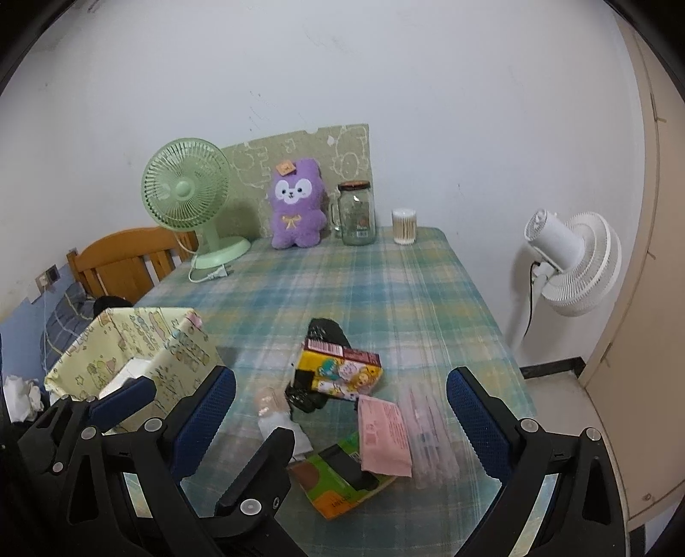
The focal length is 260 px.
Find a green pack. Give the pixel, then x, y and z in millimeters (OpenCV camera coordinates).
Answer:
(338, 484), at (-2, 139, 157)

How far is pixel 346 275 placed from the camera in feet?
1.582

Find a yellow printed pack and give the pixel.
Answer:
(338, 368)

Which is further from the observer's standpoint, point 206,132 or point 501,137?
point 206,132

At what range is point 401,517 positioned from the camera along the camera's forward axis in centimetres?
14.5

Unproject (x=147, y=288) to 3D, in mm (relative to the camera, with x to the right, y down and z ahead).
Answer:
(-777, -26, 853)

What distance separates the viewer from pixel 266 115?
1.795ft

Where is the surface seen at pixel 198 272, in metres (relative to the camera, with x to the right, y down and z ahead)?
(-0.353, -0.055, 0.585)

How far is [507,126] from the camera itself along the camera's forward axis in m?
0.485

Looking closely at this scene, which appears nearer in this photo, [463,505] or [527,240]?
[463,505]

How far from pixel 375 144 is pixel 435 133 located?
0.157 meters

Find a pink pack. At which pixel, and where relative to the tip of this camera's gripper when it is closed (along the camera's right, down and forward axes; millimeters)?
(382,433), offset (32, 73, 57)

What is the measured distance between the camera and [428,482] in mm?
167

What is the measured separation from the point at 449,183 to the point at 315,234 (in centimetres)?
37.1

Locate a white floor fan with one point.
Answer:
[569,261]

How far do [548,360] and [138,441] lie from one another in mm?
1360

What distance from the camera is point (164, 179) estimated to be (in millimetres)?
439

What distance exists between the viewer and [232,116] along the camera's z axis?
21.54 inches

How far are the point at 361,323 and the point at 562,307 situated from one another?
1.730ft

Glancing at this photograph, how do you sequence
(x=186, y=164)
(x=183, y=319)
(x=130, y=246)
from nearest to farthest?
(x=183, y=319) < (x=186, y=164) < (x=130, y=246)

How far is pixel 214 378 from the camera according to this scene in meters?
0.096
